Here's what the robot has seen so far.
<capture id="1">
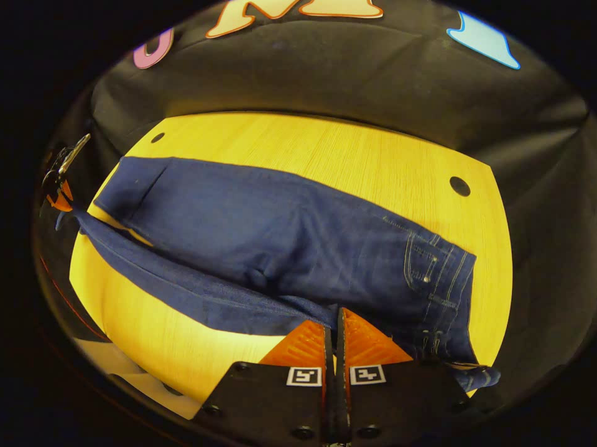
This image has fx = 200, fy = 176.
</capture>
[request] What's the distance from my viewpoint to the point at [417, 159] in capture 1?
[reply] 35.4 centimetres
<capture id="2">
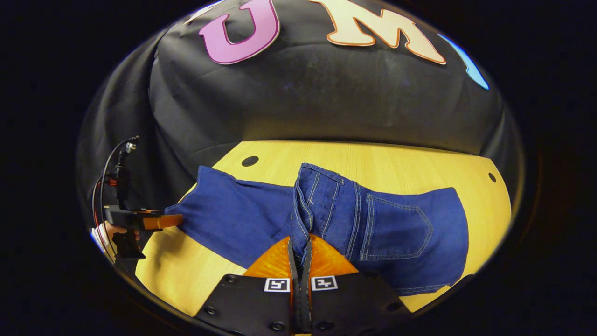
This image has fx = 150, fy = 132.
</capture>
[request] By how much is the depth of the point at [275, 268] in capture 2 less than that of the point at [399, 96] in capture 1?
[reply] 19.4 centimetres
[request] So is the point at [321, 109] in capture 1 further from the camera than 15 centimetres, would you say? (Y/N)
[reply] Y
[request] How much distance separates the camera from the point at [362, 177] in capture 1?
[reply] 32.9 centimetres
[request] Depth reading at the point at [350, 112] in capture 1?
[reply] 36.7 centimetres
